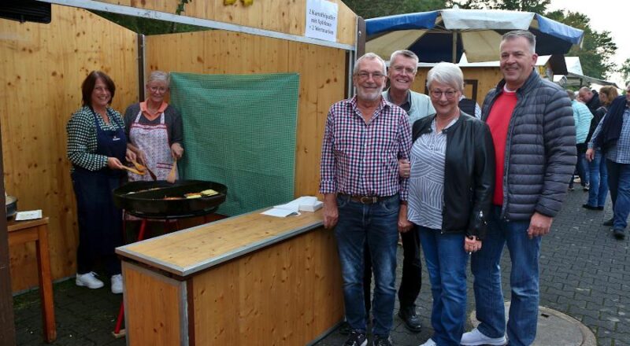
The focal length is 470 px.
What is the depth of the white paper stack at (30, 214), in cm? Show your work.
Opposite edges: (14, 216), (42, 214)
True size ≈ 18.4 cm
Size in pixels = √((42 - 14)² + (216 - 214)²) = 28 px
Distance from the camera = focal length · true size / size in pixels = 470 · 18.4 / 28 = 308.9 cm
